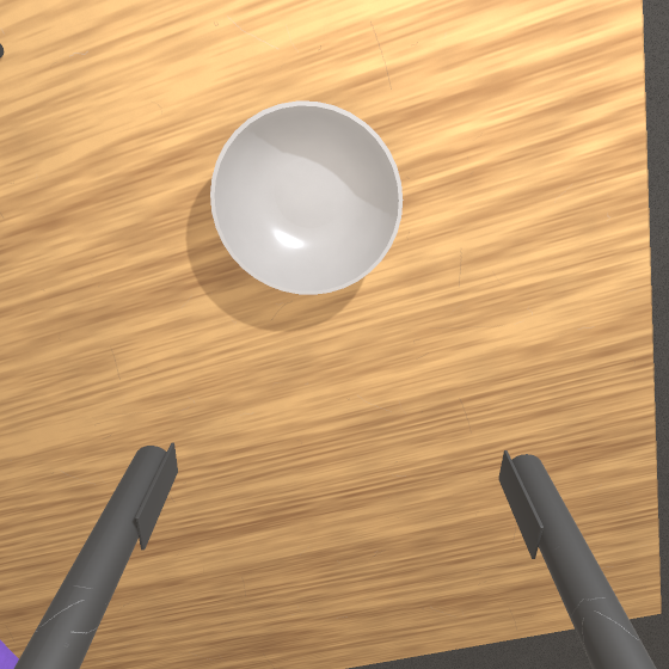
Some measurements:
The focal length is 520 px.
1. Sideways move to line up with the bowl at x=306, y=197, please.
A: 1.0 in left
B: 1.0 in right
A
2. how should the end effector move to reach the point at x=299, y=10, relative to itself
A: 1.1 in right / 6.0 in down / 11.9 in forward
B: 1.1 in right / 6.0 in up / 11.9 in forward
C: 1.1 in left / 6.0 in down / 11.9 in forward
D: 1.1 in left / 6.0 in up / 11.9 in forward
D
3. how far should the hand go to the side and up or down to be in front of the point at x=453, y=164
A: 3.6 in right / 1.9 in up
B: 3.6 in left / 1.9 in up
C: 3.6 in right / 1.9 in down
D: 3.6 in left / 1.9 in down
A
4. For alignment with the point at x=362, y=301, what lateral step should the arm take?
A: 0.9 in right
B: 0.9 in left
A
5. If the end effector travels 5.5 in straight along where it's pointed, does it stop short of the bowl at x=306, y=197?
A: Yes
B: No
A
